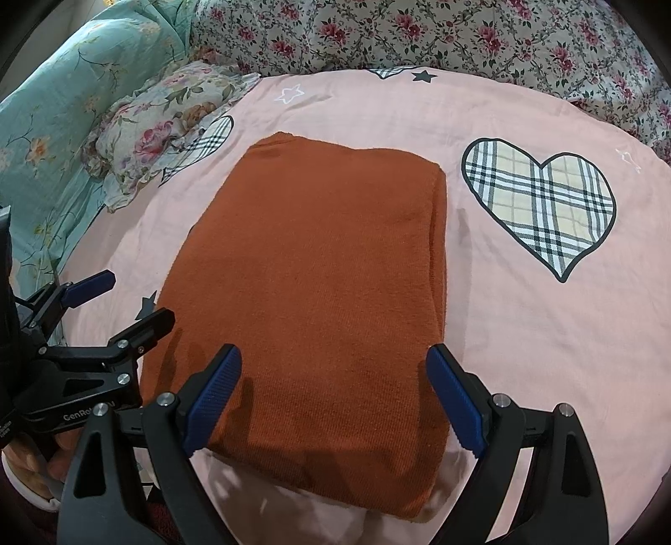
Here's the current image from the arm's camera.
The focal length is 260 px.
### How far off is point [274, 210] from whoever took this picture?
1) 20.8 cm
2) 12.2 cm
1

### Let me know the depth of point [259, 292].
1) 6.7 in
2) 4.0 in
1

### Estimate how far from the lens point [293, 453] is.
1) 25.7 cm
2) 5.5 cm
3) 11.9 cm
3

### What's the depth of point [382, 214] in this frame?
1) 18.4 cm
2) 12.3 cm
1

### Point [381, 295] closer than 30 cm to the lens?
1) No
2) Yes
2

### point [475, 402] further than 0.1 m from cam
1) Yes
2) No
2

